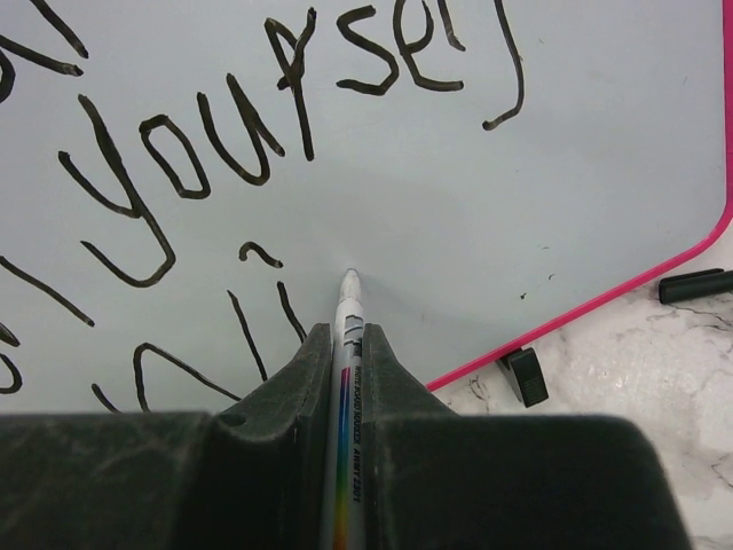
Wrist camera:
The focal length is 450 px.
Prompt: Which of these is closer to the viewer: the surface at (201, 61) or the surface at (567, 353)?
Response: The surface at (201, 61).

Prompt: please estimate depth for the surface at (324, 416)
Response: About 10.7 cm.

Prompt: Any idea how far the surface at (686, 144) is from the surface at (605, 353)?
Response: About 10.9 cm.

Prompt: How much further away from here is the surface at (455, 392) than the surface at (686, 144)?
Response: About 5.8 cm.

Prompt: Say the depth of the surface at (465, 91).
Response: About 16.2 cm.

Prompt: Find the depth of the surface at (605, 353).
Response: About 23.8 cm.

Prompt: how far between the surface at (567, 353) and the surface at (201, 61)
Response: About 21.9 cm.

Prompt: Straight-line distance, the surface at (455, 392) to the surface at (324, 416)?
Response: About 15.4 cm.

